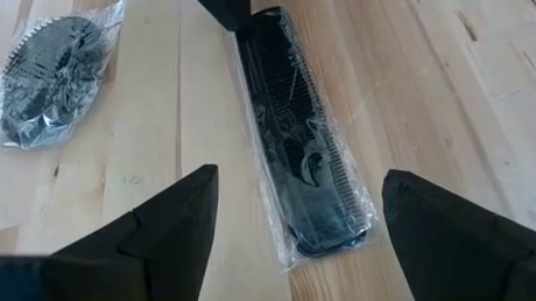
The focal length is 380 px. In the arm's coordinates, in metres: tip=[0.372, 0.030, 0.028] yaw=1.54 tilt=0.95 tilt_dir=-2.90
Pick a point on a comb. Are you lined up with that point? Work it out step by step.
Comb: at (325, 218)
Going straight down, the gripper lands at: (329, 216)
Error right in the picture ≈ -0.001 m
Error up in the picture ≈ 0.000 m
Picture right, in the arm's axes = (cos(yaw), sin(yaw)) = (cos(1.54), sin(1.54)) = (0.031, 1.000)
Picture up, in the arm's axes = (-sin(yaw), cos(yaw)) = (-1.000, 0.031)
Move = error right × picture right + error up × picture up = -0.001 × (0.031, 1.000) + 0.000 × (-1.000, 0.031) = (0.000, -0.001) m
Goal = tip + move = (0.372, 0.030) + (0.000, -0.001) = (0.372, 0.029) m
Length of the move = √(0.000² + (-0.001)²) = 0.001 m
Lined up (within 0.02 m)? 0.001 < 0.02, so yes
